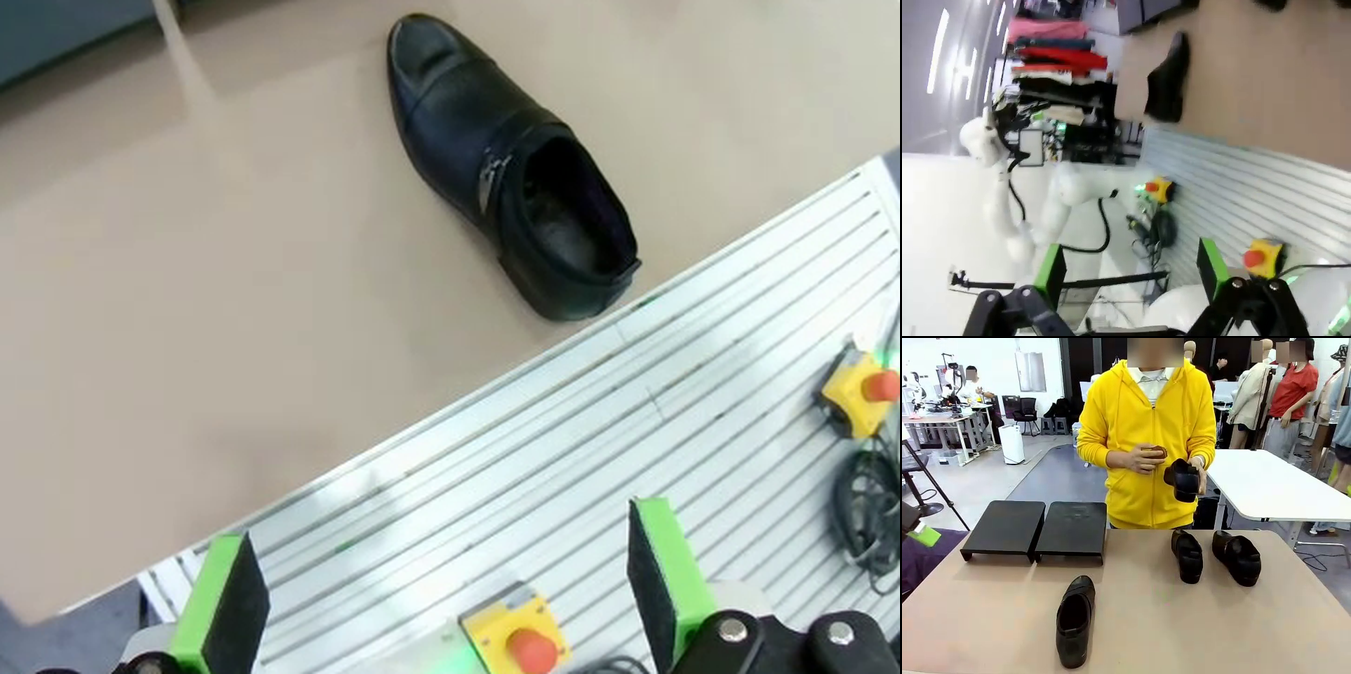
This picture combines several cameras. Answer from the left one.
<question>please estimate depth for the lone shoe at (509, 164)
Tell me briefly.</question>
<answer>It's about 43.4cm away.</answer>
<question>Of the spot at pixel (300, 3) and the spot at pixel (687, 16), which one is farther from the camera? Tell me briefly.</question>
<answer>The spot at pixel (687, 16) is further away.</answer>
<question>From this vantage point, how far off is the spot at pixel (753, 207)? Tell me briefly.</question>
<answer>58.1cm or so.</answer>
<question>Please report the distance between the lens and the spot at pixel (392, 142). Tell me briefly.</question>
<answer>It's roughly 50.6cm from the lens.</answer>
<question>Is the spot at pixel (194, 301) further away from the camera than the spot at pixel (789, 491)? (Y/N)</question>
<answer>N</answer>
